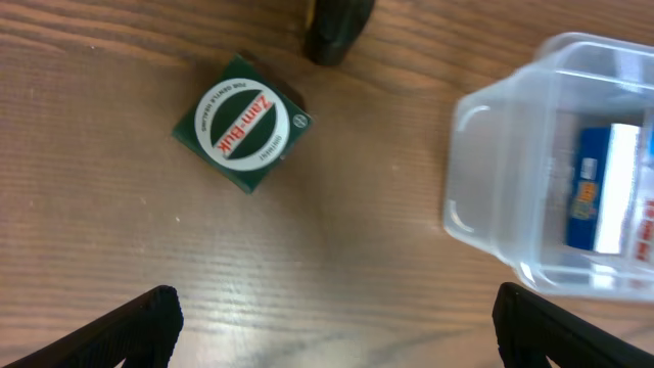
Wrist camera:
Q1. Is the separation between the green box at (241, 128) and the tool tip below 0.06 m? (Y/N)
A1. N

